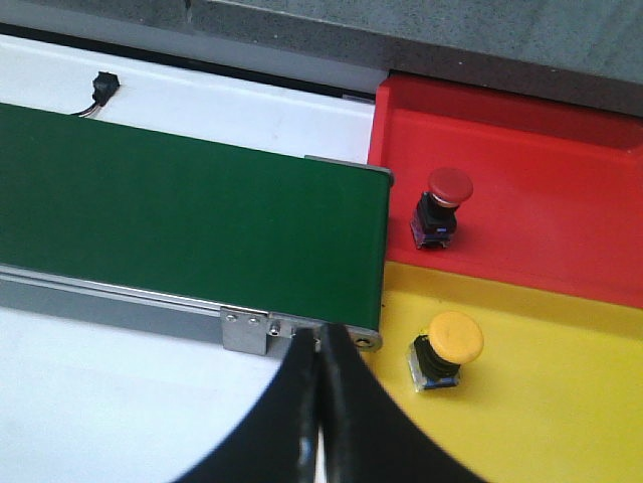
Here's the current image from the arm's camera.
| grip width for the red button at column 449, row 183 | 3.7cm |
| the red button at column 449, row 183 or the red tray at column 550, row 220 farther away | The red tray |
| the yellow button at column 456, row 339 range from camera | 33.3cm |
